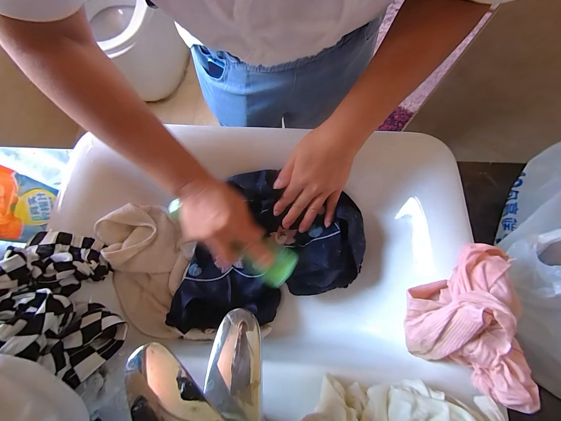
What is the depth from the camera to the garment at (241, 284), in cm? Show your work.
Edges: (192, 255), (364, 253)
Physical size across the line of sight ≈ 25.1 cm
Size in pixels = √((364 − 192)² + (255 − 253)²) = 172 px
Focal length ≈ 240 px
Distance = focal length × physical size ÷ size in pixels = 240 × 25.1 ÷ 172 = 35.0 cm
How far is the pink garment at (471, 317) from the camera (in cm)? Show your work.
Edges: (494, 246), (494, 400)
Physical size across the line of sight ≈ 15.8 cm
Size in pixels = 400 − 246 = 154 px
Distance = focal length × physical size ÷ size in pixels = 240 × 15.8 ÷ 154 = 24.6 cm
